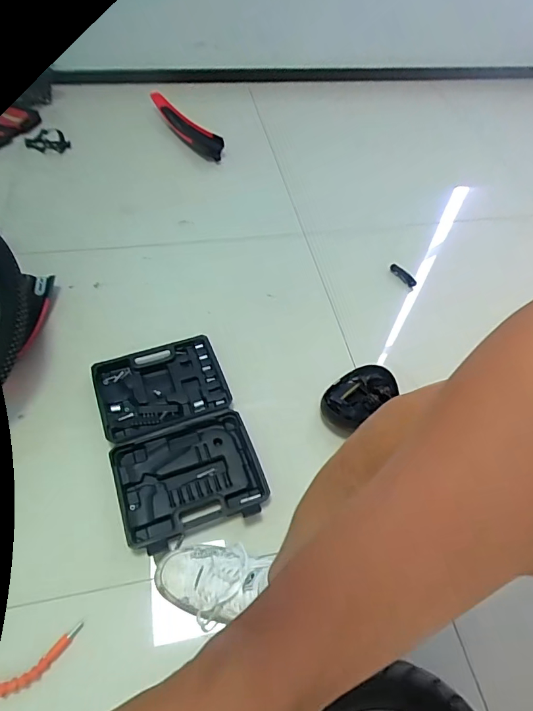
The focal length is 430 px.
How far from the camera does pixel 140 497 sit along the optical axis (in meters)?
0.739

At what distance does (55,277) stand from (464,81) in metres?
2.059

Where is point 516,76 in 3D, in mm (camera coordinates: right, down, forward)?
(1218, -1356, 2084)

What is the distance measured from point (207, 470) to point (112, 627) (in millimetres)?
271

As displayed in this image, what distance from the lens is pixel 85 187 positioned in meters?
1.463

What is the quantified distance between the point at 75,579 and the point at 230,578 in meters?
0.262

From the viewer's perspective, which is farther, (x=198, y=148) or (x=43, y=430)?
(x=198, y=148)

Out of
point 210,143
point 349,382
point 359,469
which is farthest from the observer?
point 210,143

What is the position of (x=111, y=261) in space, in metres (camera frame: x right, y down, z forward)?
(-0.377, -0.230, 1.042)

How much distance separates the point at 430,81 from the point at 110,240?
1.589 metres

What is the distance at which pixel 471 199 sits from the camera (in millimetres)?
2352

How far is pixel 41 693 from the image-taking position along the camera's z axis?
0.593 meters

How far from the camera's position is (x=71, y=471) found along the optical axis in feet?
2.602

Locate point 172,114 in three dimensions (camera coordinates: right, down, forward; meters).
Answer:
(-0.314, -0.805, 1.434)

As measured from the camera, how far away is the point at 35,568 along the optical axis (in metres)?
0.676

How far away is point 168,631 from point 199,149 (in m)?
1.288

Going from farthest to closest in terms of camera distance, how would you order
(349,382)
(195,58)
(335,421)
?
(195,58)
(349,382)
(335,421)

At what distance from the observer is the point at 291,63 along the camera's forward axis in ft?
5.611

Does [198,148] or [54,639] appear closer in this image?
[54,639]

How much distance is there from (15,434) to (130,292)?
43.4cm

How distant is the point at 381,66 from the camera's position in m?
1.812

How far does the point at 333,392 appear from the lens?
2.856ft
